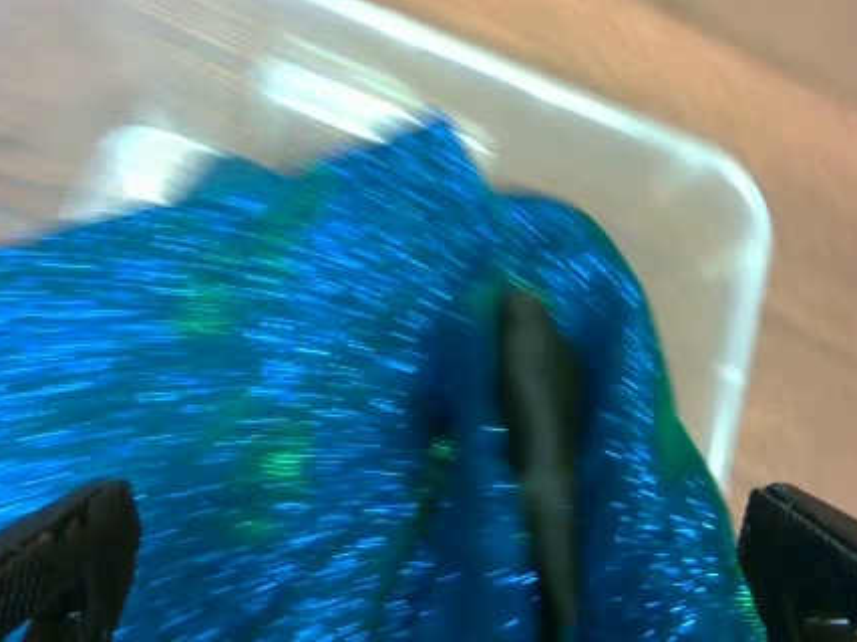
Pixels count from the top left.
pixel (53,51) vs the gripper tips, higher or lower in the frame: higher
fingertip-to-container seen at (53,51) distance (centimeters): 33.5
